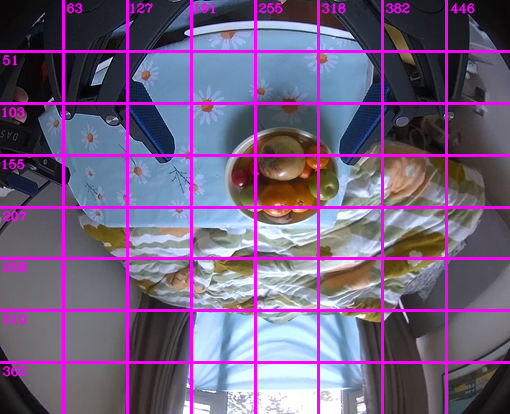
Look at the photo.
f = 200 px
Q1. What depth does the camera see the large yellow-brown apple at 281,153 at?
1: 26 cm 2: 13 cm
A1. 1

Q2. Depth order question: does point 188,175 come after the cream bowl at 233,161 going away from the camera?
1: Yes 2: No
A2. 1

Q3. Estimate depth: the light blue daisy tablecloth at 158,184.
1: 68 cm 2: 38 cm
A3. 2

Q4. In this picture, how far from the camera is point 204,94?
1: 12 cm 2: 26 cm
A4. 2

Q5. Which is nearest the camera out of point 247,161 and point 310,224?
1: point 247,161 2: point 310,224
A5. 1

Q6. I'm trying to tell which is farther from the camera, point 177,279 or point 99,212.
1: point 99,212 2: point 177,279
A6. 2

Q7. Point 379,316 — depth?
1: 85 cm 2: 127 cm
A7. 1

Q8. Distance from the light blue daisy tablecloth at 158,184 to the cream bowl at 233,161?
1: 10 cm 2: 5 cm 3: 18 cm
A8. 3

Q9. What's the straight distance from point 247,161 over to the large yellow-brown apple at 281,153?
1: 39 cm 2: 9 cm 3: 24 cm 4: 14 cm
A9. 2

